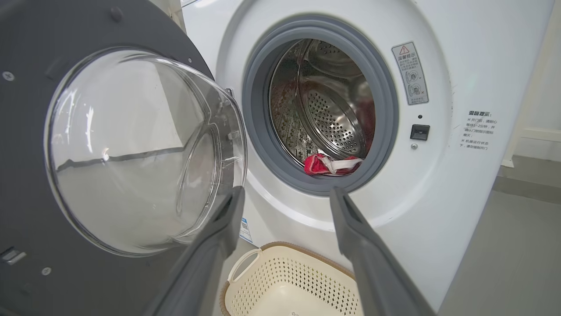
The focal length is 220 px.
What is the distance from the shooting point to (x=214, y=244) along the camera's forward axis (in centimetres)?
7.6

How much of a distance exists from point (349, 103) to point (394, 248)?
0.501 m

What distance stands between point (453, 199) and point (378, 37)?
25.4 cm

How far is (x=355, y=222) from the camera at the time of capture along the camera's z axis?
8.2 centimetres

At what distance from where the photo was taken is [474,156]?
10.55 inches

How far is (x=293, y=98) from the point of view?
0.810 m

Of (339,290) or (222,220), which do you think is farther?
(339,290)

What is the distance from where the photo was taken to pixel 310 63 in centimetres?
74.4

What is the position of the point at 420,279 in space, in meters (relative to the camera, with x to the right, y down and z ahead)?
(0.264, 0.194, 0.393)

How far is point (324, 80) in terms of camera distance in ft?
2.461

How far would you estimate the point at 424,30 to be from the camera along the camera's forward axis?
0.252 meters

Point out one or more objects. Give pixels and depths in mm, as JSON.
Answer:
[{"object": "drum", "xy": [333, 120], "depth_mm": 792}]

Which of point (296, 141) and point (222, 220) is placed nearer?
point (222, 220)

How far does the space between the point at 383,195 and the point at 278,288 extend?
1.393 ft

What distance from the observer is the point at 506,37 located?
206 millimetres

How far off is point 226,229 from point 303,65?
796mm

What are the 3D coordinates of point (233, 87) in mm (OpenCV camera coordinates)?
(-109, -208, 508)
